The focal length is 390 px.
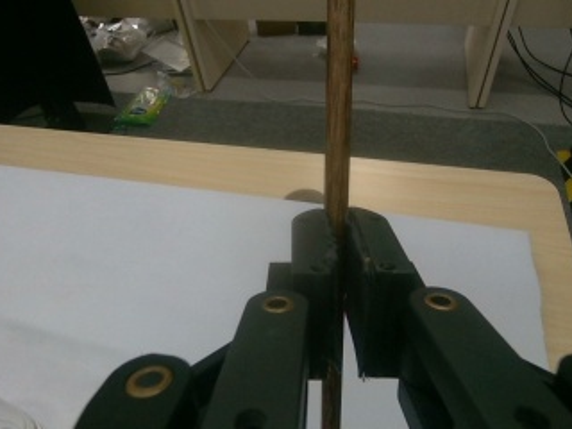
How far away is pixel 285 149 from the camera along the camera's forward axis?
1501mm

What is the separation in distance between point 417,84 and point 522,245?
157.6 centimetres

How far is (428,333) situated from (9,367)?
0.345m

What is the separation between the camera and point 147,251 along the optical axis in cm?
35.9

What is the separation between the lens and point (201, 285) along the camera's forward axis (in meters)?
0.328

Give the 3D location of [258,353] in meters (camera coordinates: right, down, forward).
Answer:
(-0.004, 0.021, 0.058)

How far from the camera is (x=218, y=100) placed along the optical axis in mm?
1786

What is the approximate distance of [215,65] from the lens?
186.3cm

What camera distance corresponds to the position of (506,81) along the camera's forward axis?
1.660m

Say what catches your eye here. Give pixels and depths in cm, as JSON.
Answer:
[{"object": "thin stick", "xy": [336, 108], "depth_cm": 8.0}]

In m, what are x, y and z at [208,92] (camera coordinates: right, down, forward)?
(-0.365, -0.577, 1.844)

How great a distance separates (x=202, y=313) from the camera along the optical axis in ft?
1.017

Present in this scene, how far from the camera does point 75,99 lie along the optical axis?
5.131 ft

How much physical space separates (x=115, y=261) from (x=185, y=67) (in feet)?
5.795

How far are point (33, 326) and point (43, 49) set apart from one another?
141.8 cm

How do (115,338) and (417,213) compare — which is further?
(417,213)

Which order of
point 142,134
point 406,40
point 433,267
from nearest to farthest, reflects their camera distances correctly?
point 433,267
point 142,134
point 406,40

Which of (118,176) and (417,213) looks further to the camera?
(118,176)
